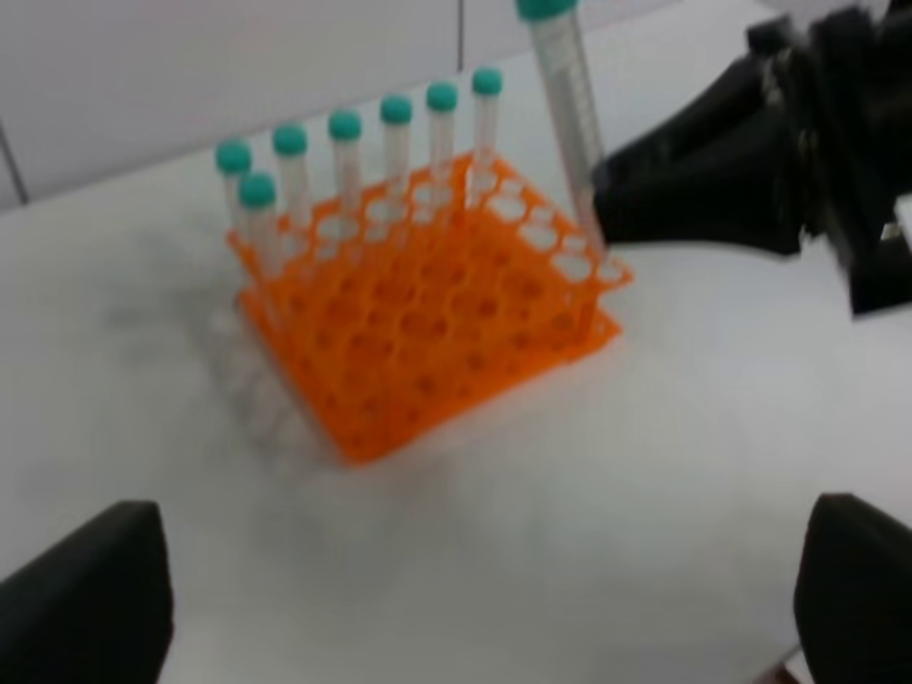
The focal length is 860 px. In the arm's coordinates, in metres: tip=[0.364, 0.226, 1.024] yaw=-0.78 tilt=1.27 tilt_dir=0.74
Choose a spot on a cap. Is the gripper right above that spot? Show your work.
Cap: at (232, 156)
Spot straight below the gripper: below the picture
Gap right in the picture ≈ -0.109 m
Gap up in the picture ≈ 0.361 m
Picture right, in the arm's axes = (cos(yaw), sin(yaw)) = (cos(-0.78), sin(-0.78)) = (0.711, -0.703)
Picture up, in the arm's axes = (-sin(yaw), cos(yaw)) = (0.703, 0.711)
Move = gap right · picture right + gap up · picture up = -0.109 · (0.711, -0.703) + 0.361 · (0.703, 0.711) = (0.176, 0.333) m
Target = tip + move = (0.364, 0.226) + (0.176, 0.333) = (0.540, 0.559) m
Distance to move = √(0.176² + 0.333²) = 0.377 m
Lined up (within 0.02 m)? 0.377 ≥ 0.02, so no
